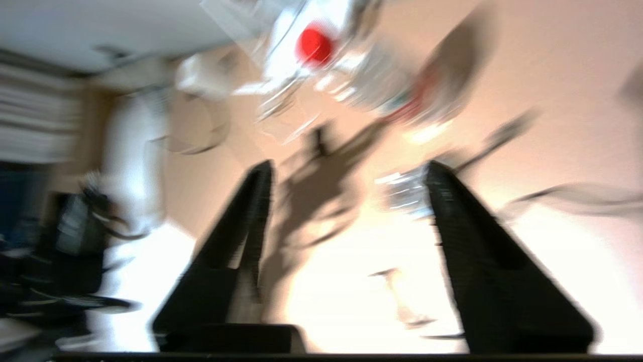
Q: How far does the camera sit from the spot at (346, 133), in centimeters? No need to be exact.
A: Close to 51cm.
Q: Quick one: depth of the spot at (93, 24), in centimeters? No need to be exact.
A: The depth is 78cm.
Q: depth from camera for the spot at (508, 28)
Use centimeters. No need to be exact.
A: Looks like 34cm.
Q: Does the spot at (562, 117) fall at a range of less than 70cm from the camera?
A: yep
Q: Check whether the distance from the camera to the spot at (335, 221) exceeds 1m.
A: nope
